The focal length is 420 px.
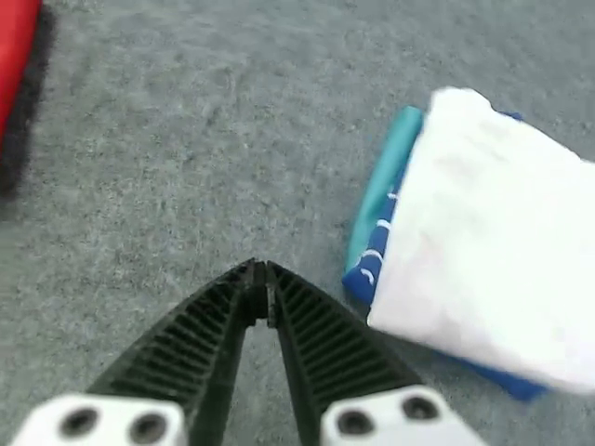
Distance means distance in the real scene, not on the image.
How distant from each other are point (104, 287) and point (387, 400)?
219 mm

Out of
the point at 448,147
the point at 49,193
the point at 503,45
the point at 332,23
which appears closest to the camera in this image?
the point at 49,193

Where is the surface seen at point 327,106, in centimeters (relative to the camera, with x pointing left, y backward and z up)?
(-2.7, -32.1, 8.5)

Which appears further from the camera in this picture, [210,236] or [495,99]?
[495,99]

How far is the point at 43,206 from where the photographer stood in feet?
0.827

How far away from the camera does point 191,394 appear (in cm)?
8.3

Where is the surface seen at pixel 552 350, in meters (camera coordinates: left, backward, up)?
(-0.160, -0.261, -0.082)

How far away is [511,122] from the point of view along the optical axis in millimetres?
304

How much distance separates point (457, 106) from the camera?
11.77 inches

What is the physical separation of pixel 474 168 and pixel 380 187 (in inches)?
2.52

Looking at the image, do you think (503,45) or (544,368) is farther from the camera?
(503,45)

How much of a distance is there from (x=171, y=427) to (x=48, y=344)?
208 mm

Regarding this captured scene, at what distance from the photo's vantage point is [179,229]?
0.271m

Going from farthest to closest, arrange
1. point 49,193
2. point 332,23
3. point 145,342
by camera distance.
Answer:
point 332,23 → point 49,193 → point 145,342

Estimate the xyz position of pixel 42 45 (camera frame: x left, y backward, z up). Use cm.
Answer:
(15.9, -26.9, 11.0)

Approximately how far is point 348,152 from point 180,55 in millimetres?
138

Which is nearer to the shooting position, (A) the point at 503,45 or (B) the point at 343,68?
(B) the point at 343,68

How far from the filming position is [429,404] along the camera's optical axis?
0.078m

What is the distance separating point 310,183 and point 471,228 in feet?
0.372

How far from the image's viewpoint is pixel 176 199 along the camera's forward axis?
10.80 inches

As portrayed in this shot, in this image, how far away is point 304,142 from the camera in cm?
30.9

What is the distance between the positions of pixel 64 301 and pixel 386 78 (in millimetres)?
280

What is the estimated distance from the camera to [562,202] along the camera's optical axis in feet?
0.948
